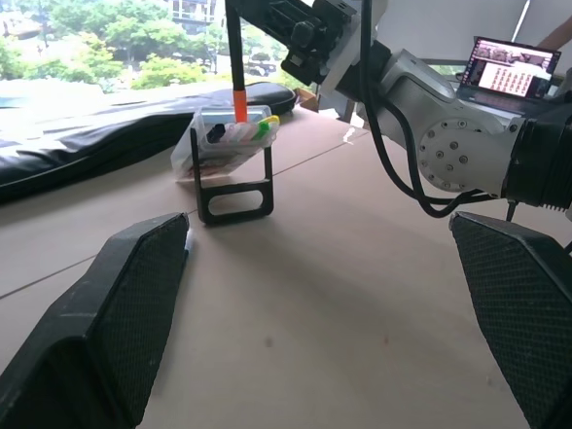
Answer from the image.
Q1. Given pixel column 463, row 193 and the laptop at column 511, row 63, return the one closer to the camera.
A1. pixel column 463, row 193

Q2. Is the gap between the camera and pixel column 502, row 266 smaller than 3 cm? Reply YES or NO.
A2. NO

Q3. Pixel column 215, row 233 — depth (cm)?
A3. 35.3

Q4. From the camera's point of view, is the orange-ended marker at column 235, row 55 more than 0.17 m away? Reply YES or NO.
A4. YES

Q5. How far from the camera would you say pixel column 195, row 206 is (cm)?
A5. 38.7

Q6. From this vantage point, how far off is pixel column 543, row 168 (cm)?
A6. 23.4

